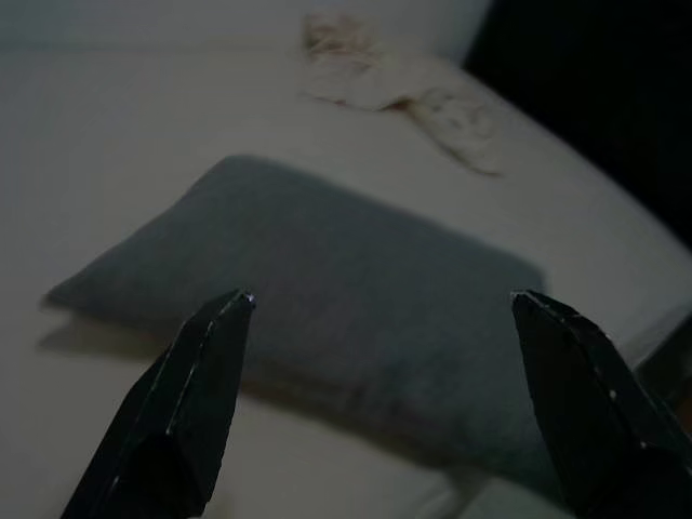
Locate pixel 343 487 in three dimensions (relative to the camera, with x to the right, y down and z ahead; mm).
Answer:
(-6, 175, 334)

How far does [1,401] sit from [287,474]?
215mm

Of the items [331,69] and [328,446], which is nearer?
[328,446]

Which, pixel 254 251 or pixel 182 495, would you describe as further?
pixel 254 251

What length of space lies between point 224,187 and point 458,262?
0.740 ft

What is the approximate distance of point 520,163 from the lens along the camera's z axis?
0.893 m

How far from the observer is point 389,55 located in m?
0.996

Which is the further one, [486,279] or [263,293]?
[486,279]

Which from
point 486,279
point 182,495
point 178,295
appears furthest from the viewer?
point 486,279

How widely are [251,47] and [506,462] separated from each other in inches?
35.05

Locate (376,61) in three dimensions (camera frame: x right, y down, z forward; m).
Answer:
(0.056, -0.432, 0.971)

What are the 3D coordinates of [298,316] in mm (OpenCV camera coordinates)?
(-37, 41, 311)

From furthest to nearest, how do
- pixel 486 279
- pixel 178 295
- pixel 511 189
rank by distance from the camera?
pixel 511 189 > pixel 486 279 > pixel 178 295

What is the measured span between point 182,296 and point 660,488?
28.3cm

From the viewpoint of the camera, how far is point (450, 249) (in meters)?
0.424

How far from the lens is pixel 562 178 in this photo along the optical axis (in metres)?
0.893

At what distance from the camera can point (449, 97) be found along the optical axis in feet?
3.031

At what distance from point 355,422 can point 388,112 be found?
678mm

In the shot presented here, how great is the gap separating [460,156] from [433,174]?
10.2cm

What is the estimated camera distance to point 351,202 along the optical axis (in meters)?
0.425

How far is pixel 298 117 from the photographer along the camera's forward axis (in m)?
0.785

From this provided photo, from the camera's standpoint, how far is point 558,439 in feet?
0.287

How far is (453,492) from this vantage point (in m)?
0.369
